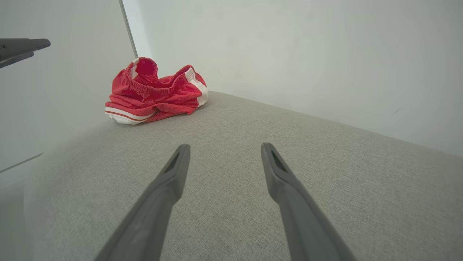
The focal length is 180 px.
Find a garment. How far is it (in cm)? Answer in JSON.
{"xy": [156, 91], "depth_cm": 35.2}
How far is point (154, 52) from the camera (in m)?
0.990
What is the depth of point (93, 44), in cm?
79.1
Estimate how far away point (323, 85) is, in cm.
49.3
